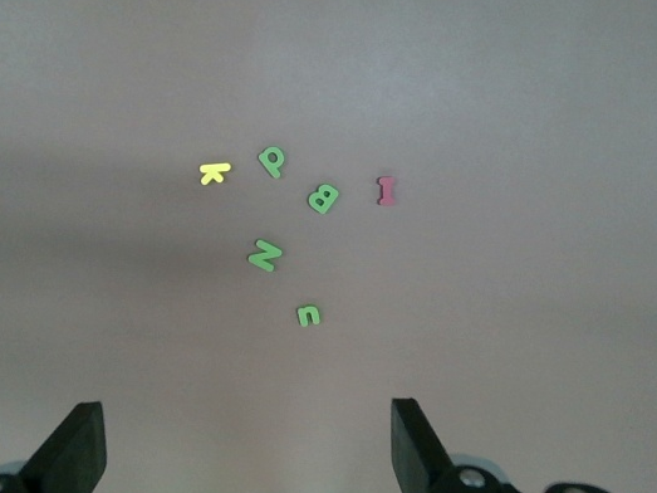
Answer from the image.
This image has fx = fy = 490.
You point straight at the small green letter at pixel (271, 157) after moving 0.00 meters to the right and 0.09 meters up.
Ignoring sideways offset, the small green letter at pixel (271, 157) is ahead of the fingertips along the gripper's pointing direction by 0.39 meters.
